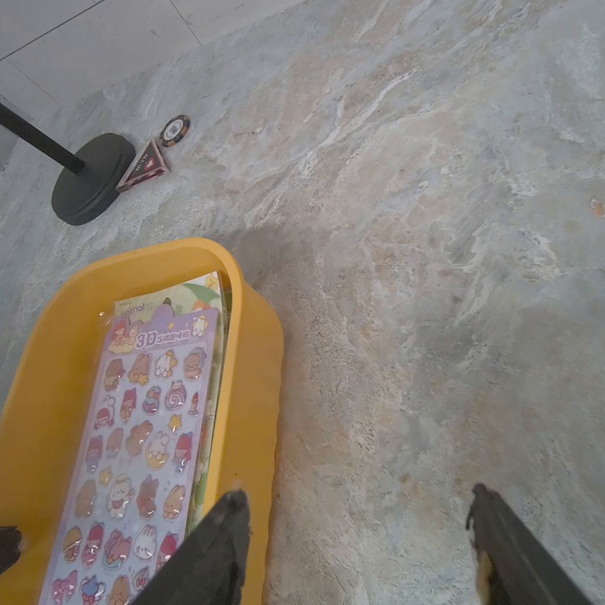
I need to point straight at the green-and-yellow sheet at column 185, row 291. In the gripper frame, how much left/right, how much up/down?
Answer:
left by 121 mm, then down by 27 mm
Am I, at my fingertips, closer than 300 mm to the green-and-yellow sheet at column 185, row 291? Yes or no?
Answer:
yes
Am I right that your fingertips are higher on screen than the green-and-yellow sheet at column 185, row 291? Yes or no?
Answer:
no
